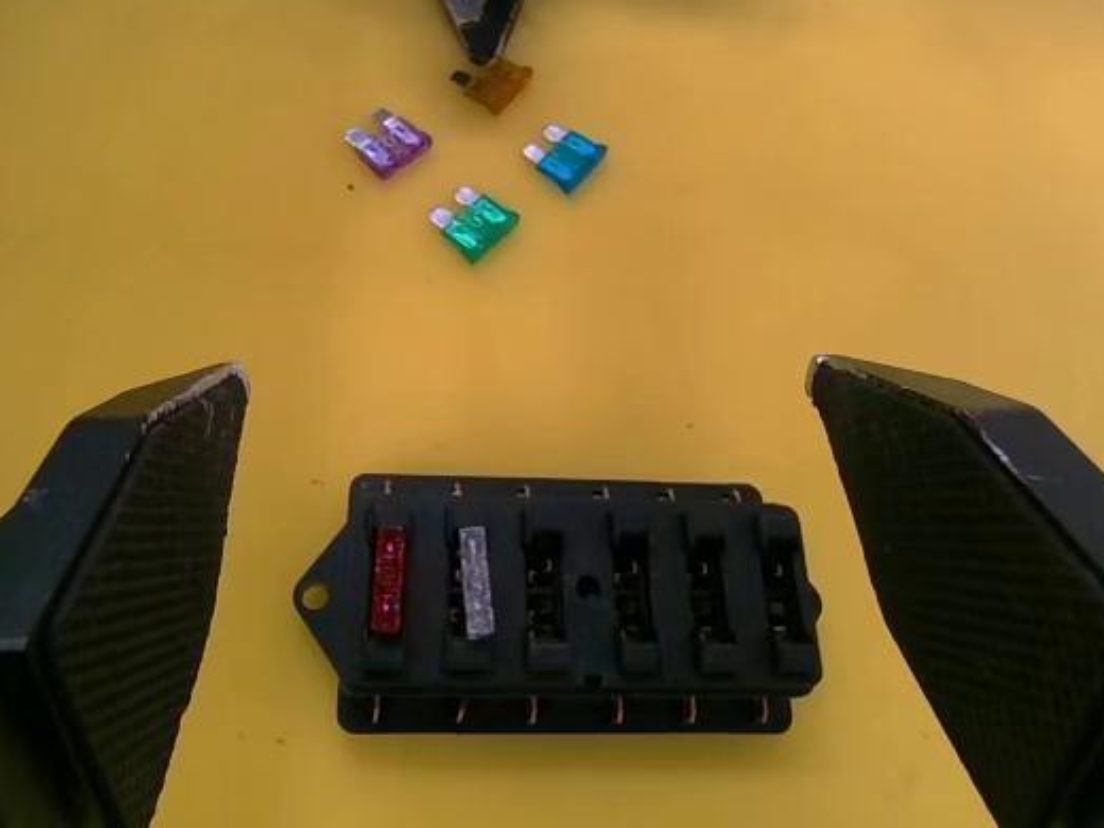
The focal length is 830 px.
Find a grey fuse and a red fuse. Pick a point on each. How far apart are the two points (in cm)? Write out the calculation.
Grey fuse: at (474, 580), depth ≈ 14.8 cm
Red fuse: at (389, 580), depth ≈ 14.6 cm
Offset across the image ≈ 1.5 cm
Depth offset = 14.8 - 14.6 = 0.2 cm
Distance = √(offset across the image² + depth offset²) = √(1.5² + 0.2²) = 1.5 cm
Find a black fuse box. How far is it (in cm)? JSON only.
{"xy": [565, 601], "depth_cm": 15.2}
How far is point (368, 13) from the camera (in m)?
0.24
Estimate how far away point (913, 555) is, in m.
0.08
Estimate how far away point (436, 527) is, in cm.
15.5
